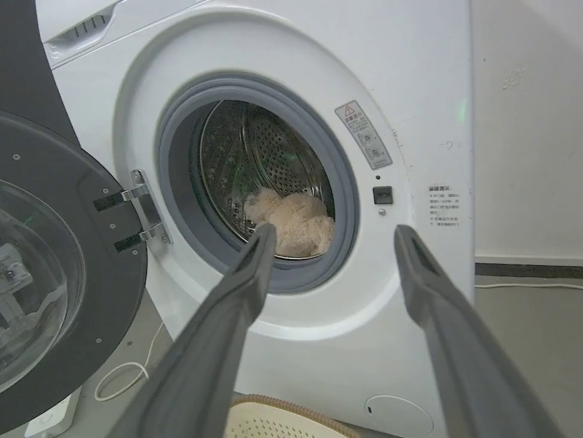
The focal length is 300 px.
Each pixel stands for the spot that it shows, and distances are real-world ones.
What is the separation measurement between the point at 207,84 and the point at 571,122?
775mm

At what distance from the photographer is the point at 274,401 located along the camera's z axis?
0.512 m

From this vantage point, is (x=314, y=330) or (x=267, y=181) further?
(x=267, y=181)

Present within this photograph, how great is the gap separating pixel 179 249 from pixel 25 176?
0.790 feet

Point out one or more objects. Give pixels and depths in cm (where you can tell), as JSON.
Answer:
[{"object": "white power strip", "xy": [51, 416]}, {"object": "plush laundry", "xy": [296, 222], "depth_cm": 54.7}]

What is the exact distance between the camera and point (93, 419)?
2.517 feet

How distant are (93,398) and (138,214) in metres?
0.617

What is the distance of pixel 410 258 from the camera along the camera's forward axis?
3.61 inches

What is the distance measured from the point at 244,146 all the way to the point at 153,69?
0.177m

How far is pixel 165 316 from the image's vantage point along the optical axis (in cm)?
67.0

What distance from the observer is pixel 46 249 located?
423 millimetres

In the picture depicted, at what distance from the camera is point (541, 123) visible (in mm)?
627

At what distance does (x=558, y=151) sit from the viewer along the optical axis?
63.0 cm

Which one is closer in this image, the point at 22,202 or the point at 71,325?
the point at 22,202

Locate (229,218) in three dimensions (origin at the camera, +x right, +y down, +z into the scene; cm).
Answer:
(-12.4, -0.2, 61.5)

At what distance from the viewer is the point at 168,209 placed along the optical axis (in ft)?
1.765

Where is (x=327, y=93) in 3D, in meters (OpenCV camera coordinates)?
(0.039, -0.139, 0.326)

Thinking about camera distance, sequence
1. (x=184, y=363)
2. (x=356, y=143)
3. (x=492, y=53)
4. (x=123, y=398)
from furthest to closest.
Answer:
1. (x=123, y=398)
2. (x=492, y=53)
3. (x=356, y=143)
4. (x=184, y=363)
